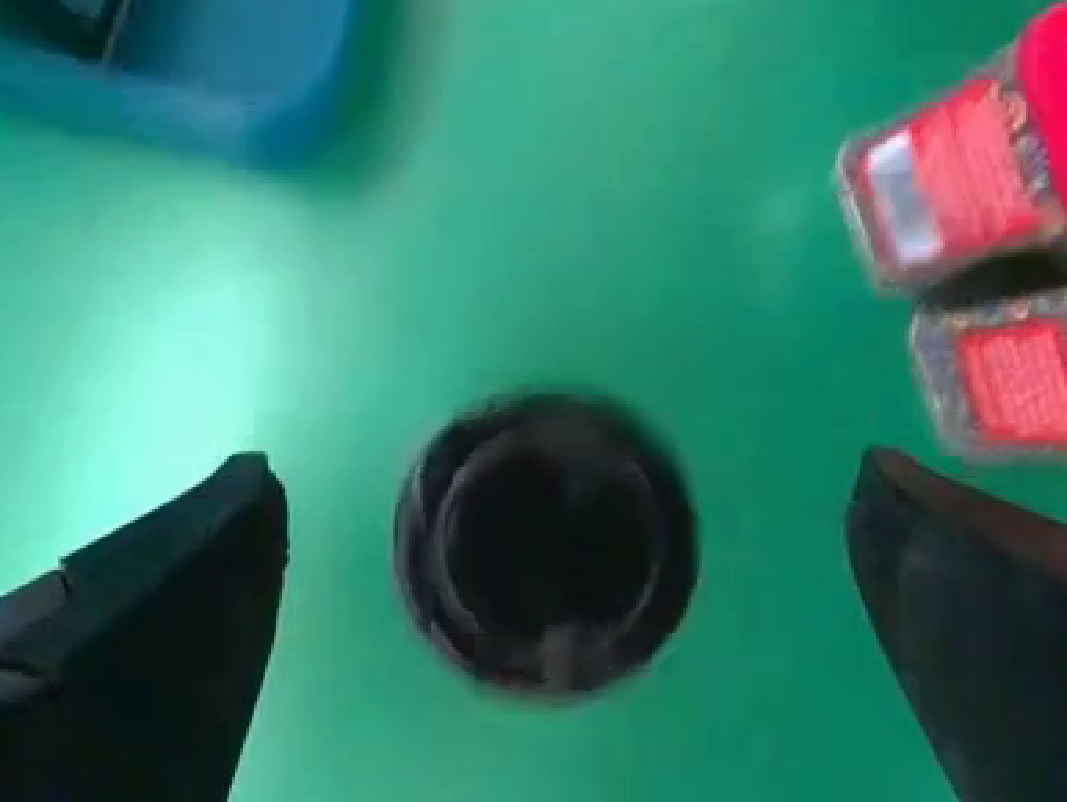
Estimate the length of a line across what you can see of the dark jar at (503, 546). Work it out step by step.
Physical size ≈ 4.2 cm
Endpoints: (396, 546), (697, 546)
Size in the image = 697 - 396 = 301 px
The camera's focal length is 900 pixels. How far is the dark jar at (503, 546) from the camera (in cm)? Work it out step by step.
Distance = focal length · physical size / size in the image = 900 · 4.2 / 301 = 12.6 cm
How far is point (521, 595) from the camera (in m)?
0.121
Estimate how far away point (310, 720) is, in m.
0.219
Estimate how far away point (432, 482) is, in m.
0.123
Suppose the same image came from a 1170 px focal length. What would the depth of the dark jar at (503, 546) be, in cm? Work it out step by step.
Distance = focal length · physical size / size in the image = 1170 · 4.2 / 301 = 16.3 cm
